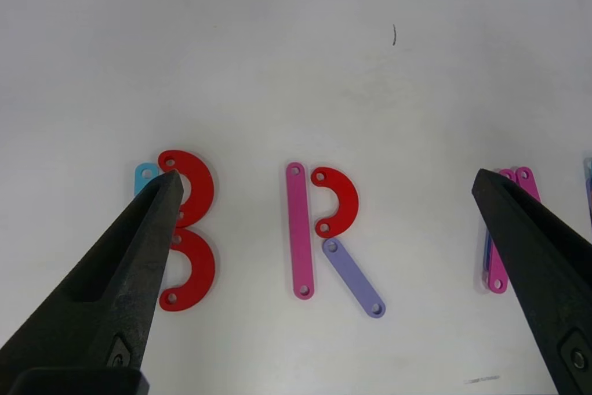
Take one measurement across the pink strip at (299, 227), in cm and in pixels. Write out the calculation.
Physical span ≈ 13.0 cm
Endpoints: (295, 162), (304, 299)
Apparent span = √((304 - 295)² + (299 - 162)²) = 137 px
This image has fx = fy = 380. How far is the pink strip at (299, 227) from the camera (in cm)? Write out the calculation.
Depth = focal length · physical span / apparent span = 380 · 13.0 / 137 = 36.1 cm
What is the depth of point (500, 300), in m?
0.376
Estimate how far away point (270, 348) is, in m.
0.332
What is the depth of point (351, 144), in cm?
38.3
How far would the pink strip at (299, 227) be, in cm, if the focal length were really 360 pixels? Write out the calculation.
Depth = focal length · physical span / apparent span = 360 · 13.0 / 137 = 34.2 cm
